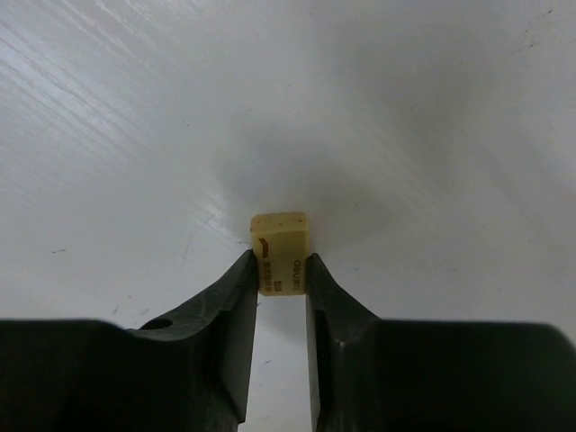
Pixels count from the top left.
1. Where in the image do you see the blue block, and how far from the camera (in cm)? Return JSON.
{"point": null, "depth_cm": null}
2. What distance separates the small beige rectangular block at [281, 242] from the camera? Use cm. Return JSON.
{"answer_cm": 13.7}
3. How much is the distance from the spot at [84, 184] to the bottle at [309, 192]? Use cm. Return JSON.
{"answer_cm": null}
